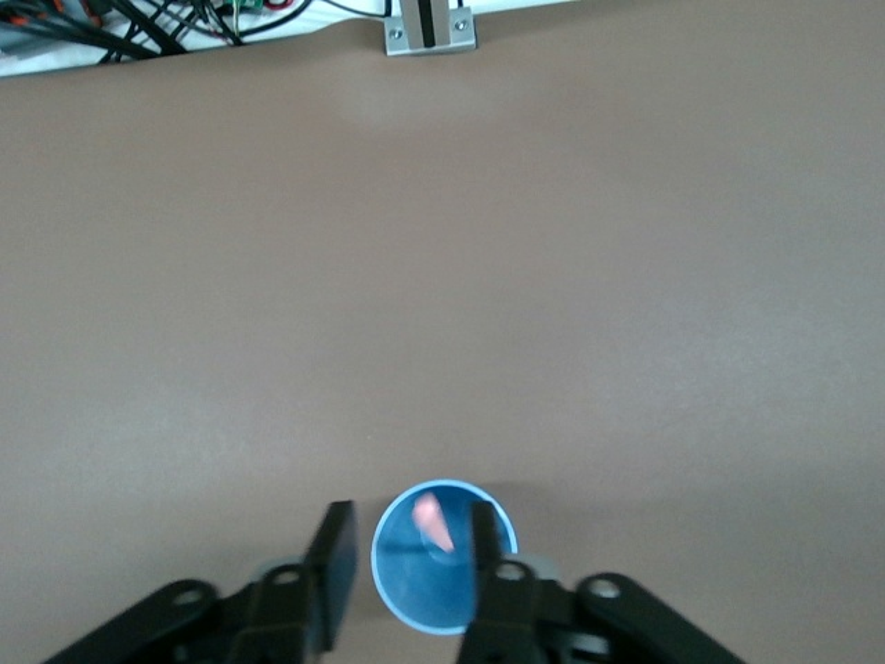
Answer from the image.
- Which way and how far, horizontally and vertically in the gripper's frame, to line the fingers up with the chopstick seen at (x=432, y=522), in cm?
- It's 0.4 cm to the right and 8.1 cm down.
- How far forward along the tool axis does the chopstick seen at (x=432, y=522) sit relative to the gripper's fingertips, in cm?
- Something like 17.1 cm.
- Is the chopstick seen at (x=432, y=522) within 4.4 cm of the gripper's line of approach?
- no
